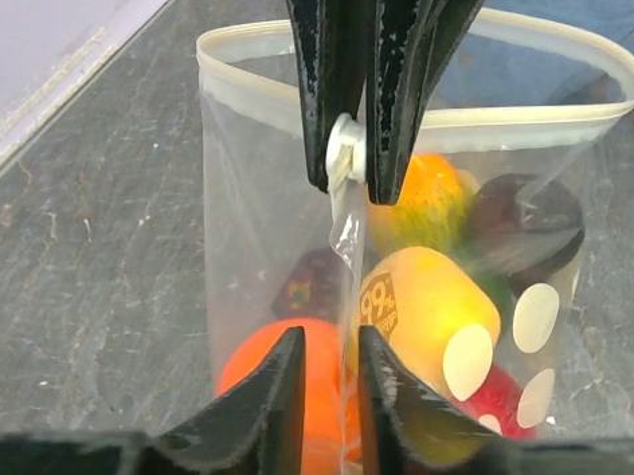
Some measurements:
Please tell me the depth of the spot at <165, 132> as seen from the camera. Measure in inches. I'd say 23 in.
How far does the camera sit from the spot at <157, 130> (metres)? Roughly 0.58 m.
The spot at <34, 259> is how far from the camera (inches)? Estimated at 19 in.
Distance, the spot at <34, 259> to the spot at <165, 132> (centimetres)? About 19 cm.
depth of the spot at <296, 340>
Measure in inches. I'd estimate 5 in.
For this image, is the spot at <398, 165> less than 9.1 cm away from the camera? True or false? False
